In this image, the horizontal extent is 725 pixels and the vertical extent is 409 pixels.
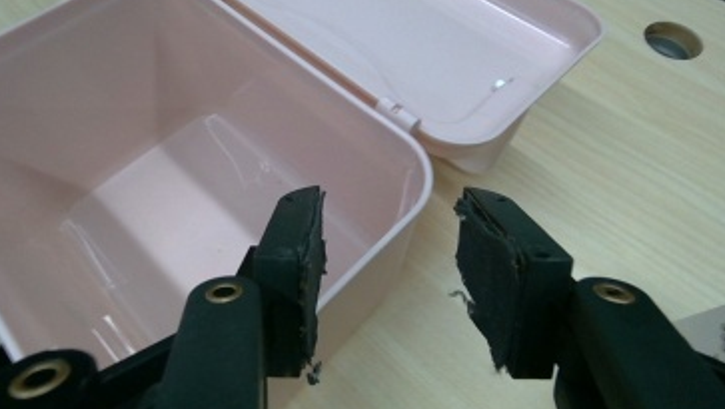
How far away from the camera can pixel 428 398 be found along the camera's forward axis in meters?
0.254

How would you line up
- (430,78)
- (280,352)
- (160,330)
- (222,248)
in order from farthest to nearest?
1. (222,248)
2. (160,330)
3. (430,78)
4. (280,352)

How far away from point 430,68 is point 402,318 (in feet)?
0.500

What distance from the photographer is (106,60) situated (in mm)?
255

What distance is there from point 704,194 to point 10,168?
46.3 cm

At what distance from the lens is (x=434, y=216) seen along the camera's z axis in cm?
30.7

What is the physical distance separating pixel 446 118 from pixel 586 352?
0.570 feet

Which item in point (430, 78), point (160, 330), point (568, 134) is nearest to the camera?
point (430, 78)

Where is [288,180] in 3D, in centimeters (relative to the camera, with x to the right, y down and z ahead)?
(-5.4, -1.8, 31.5)

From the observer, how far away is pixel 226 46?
0.247m

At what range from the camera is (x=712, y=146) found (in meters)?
0.338

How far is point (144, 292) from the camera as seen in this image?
10.91 inches

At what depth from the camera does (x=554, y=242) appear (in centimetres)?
7.7

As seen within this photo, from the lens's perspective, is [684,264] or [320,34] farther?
[684,264]

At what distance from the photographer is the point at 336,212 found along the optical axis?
0.299 m

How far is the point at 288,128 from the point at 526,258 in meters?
0.210

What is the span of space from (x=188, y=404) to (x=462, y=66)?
0.242 meters

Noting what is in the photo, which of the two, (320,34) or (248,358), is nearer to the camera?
(248,358)

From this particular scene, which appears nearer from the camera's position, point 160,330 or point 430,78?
point 430,78

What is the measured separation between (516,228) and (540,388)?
21.6cm

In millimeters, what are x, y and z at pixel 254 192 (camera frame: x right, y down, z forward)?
(-78, -9, 311)

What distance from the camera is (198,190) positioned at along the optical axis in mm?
311

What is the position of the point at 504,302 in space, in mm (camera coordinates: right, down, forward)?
(26, 18, 79)
